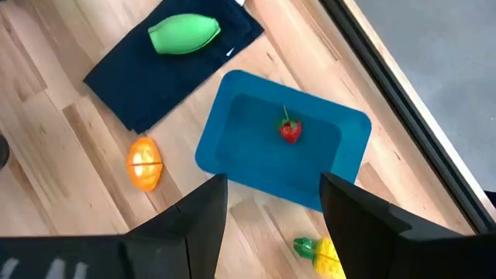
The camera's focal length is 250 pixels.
the small red strawberry distance from lens	32.7 cm.
L/R of the small red strawberry w.r.t. gripper	Right.
